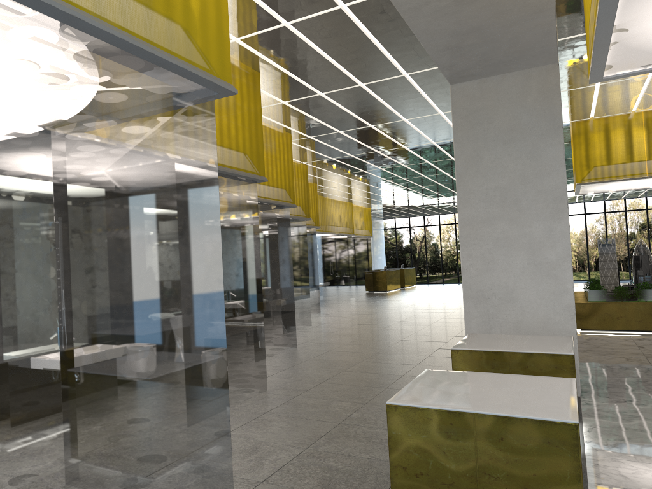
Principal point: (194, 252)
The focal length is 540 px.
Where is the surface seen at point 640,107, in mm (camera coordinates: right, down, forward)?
(11449, -3712, 13925)

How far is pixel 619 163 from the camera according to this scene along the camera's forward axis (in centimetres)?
1456

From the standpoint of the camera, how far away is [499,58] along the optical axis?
27.8ft

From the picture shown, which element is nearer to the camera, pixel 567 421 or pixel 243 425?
pixel 567 421

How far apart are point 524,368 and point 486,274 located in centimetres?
331

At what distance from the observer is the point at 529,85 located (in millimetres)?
9003

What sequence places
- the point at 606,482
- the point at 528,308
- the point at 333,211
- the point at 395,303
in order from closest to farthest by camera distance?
the point at 606,482, the point at 528,308, the point at 395,303, the point at 333,211

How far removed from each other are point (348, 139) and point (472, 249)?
7325 millimetres

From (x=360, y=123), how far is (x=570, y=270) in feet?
22.4

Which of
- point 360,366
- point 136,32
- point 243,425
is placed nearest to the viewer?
point 136,32

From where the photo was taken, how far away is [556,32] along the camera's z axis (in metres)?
7.58

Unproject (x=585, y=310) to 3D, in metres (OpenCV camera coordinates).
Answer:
(10.99, 1.62, 15.26)

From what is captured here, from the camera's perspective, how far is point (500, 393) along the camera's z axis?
4.54 metres

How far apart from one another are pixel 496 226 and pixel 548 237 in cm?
76

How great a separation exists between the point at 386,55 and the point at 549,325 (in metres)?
5.31

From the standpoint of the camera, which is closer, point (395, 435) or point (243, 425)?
point (395, 435)

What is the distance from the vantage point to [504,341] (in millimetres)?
7201

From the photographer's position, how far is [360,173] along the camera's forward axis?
22462 mm

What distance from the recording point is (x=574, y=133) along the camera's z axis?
1511 centimetres

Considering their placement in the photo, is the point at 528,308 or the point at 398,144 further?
the point at 398,144

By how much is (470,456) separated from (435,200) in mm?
33803

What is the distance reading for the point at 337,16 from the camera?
798 centimetres

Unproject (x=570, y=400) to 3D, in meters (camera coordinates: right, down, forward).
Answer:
(2.93, 1.15, 4.23)
